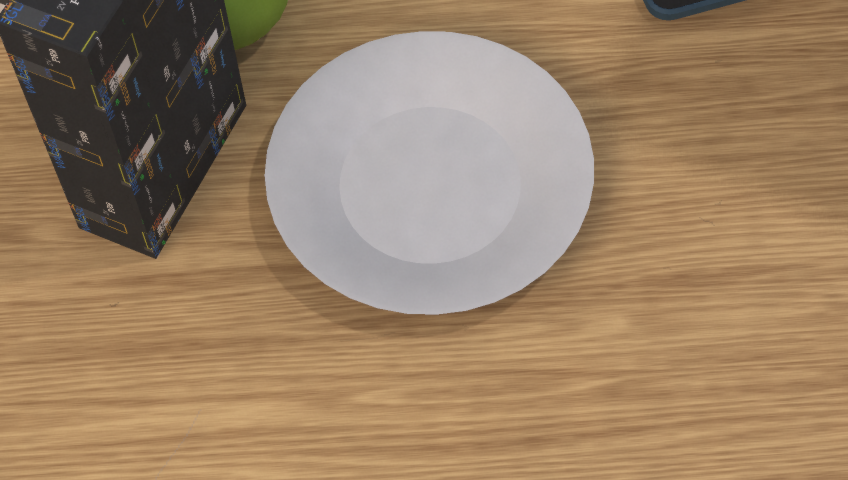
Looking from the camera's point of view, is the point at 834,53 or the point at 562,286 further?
the point at 834,53

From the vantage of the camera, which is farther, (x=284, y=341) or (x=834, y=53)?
(x=834, y=53)

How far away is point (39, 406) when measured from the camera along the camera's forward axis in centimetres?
77.6

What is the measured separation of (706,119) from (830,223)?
0.250ft

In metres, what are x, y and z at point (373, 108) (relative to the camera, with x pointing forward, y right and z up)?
(0.835, -0.024, 0.061)

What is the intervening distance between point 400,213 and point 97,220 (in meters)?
0.135

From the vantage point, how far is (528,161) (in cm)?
82.0

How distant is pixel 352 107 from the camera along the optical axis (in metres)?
0.833

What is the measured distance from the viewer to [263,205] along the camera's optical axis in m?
0.820

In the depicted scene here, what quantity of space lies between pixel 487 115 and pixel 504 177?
33mm

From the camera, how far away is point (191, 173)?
2.659 ft

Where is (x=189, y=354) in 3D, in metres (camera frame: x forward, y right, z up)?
(0.786, -0.103, -0.050)

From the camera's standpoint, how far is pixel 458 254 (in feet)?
2.627

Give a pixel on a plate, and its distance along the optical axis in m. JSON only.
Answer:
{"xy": [429, 172], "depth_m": 0.822}

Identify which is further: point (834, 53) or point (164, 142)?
point (834, 53)

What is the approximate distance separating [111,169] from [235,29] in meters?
0.112

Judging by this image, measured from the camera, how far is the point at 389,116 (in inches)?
32.94

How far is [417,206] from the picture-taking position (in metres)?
0.813
